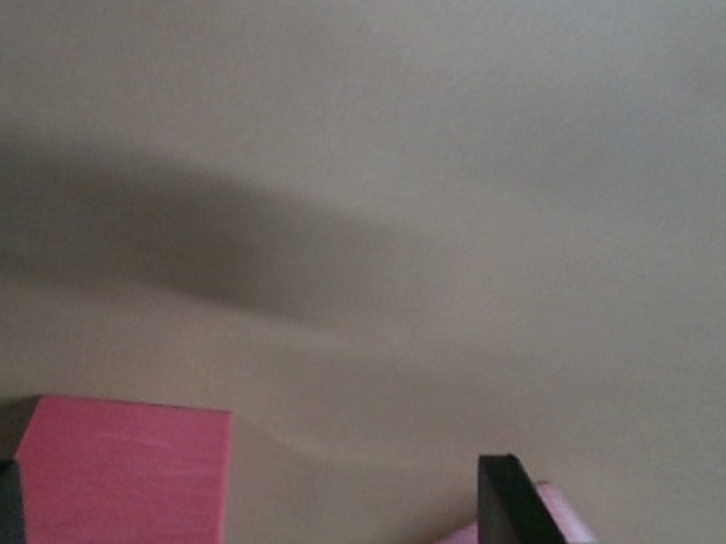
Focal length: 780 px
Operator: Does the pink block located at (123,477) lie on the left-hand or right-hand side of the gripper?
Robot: Left
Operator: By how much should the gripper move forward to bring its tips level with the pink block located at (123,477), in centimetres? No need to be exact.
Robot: 4 cm
